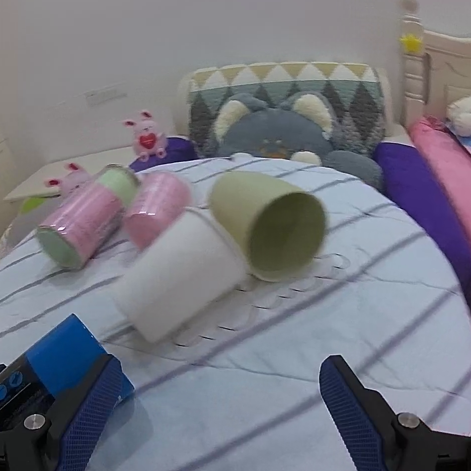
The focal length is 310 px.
- How much distance lies between the green cup at pixel (276, 223) and the white cup at pixel (193, 263), point to point?
- 4.0 inches.
- What size is the white cup at pixel (193, 263) along its longest edge?
- 3.3 inches.
